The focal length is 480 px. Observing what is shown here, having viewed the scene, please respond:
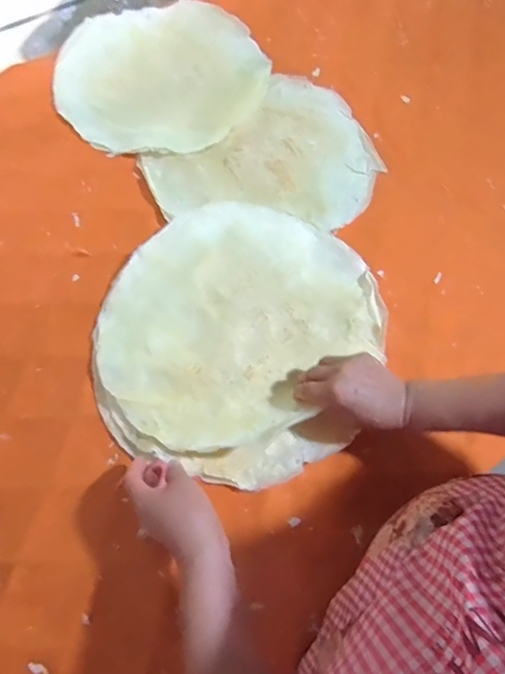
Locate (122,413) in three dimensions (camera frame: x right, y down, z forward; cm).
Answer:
(-15.9, 9.4, 58.9)

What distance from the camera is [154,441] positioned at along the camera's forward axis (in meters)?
0.560

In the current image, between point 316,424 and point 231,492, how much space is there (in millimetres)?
133

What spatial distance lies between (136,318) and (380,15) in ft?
2.794

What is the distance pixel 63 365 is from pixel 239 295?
25.0 cm

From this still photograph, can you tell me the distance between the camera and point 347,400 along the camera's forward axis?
1.697 feet

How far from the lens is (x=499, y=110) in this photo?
87.8 cm

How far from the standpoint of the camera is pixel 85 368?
0.629 meters

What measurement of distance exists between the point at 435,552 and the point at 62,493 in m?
0.419

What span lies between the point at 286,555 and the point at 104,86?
0.802m

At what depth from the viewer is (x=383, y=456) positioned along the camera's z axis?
1.886 feet

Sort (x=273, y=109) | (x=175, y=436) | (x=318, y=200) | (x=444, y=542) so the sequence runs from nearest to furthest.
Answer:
(x=444, y=542) → (x=175, y=436) → (x=318, y=200) → (x=273, y=109)

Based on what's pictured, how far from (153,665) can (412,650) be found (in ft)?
1.140

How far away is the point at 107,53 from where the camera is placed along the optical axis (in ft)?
2.888

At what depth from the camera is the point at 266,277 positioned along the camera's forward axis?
2.226 ft

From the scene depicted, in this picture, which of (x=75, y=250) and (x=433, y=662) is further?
(x=75, y=250)

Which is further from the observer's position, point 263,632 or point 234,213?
point 234,213

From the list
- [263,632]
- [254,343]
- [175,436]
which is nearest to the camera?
[263,632]

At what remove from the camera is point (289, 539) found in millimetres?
544

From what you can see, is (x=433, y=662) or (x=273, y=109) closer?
(x=433, y=662)

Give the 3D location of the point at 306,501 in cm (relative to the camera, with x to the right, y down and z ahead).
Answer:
(6.3, 19.3, 56.1)

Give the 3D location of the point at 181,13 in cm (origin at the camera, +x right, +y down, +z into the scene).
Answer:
(-13.3, -60.7, 92.6)

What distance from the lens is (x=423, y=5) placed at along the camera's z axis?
104.3cm
